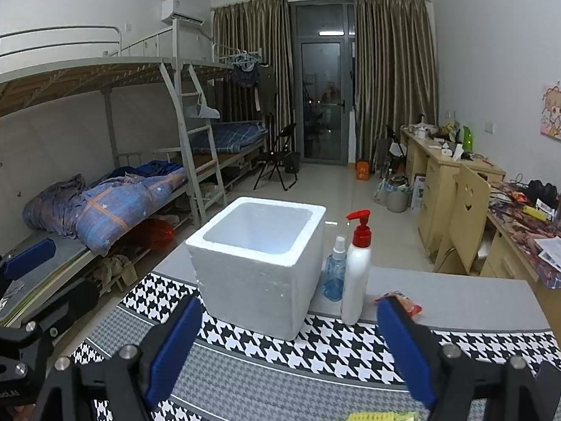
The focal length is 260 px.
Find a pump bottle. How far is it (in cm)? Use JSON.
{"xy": [356, 273], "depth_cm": 36.7}
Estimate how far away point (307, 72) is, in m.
3.409
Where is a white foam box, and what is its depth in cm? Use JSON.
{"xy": [258, 265], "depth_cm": 32.9}
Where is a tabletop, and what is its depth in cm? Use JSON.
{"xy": [458, 300], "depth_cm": 43.7}
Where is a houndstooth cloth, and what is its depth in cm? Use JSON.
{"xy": [288, 384], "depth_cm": 32.4}
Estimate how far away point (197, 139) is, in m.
3.224
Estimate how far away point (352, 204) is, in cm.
267.4
